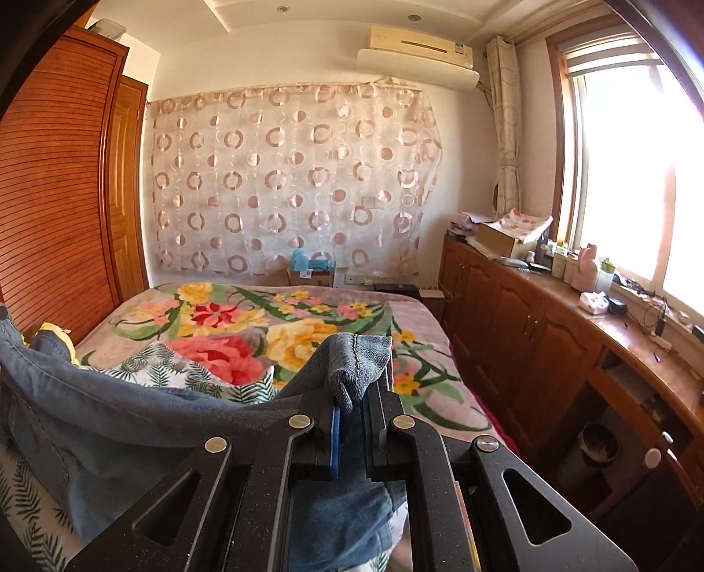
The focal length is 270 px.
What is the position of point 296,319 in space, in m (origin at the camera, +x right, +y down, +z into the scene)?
(-0.198, 0.073, 0.982)

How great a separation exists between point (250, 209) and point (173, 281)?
0.875 metres

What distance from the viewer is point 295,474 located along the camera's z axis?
64 millimetres

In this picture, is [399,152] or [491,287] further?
[399,152]

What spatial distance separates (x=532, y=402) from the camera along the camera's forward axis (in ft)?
3.024

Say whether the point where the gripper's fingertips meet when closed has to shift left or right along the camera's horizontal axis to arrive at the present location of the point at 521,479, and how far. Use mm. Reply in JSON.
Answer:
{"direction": "right", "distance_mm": 43}

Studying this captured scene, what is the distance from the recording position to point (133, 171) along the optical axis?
4.558ft

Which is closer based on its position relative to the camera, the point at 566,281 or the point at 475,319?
the point at 566,281

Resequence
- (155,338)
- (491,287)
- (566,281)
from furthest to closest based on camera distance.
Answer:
(491,287) > (566,281) > (155,338)

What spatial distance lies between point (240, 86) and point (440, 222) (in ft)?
5.835

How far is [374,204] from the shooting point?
175.2 cm

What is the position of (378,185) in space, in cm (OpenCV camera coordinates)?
(18.4, -76.5, 170.3)

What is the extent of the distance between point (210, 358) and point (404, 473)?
2.604ft

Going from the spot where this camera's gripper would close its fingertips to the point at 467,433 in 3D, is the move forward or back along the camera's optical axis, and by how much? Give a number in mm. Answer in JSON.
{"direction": "forward", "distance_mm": 318}

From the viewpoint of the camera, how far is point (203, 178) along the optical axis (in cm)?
158.0

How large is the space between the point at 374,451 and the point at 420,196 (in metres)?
1.888

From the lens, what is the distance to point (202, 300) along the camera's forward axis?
1041 millimetres

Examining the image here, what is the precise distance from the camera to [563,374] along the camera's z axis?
0.764 meters

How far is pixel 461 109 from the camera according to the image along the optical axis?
1522 mm

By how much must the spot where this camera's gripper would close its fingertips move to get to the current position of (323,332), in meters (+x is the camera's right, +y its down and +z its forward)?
(-0.095, 0.075, 0.783)

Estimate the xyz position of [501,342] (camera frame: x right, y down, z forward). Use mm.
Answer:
(752, 217, 1204)

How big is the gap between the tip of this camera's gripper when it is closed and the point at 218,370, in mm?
675

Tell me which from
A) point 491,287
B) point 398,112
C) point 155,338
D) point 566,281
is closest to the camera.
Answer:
point 155,338

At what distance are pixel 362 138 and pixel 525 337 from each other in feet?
5.017

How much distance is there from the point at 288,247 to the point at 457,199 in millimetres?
1272

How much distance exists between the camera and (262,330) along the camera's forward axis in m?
0.894

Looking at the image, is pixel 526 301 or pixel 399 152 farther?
pixel 399 152
